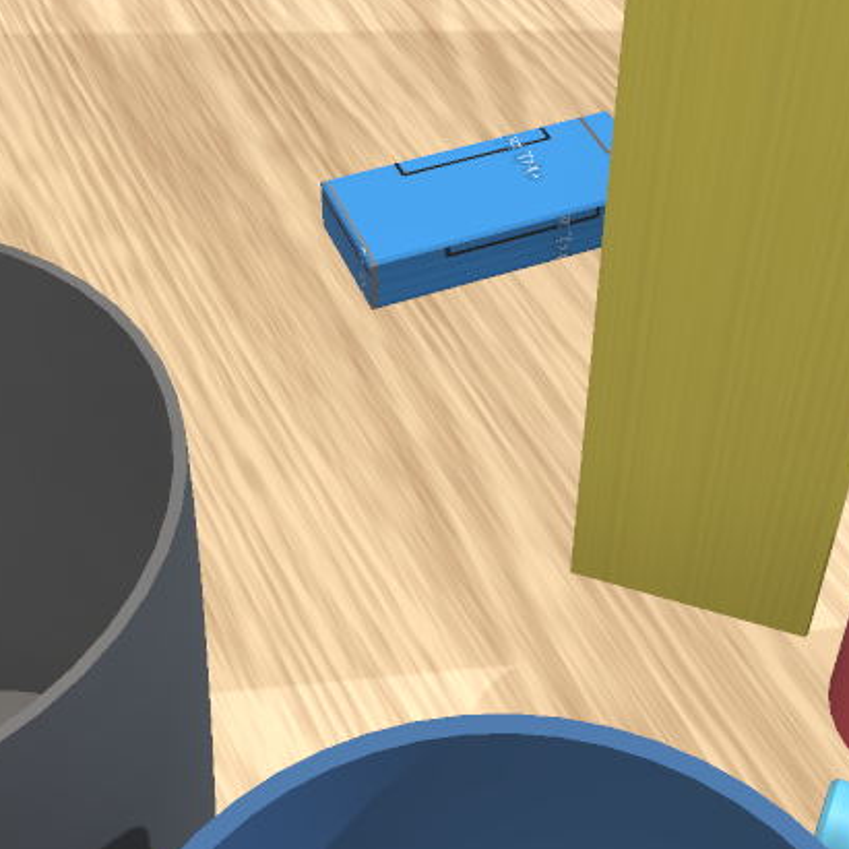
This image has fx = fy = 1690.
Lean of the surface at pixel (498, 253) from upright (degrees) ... 0
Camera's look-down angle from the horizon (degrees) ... 45
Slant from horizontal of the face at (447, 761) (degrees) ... 89
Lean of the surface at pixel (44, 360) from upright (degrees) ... 3
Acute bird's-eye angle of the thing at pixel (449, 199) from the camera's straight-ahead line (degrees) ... 68
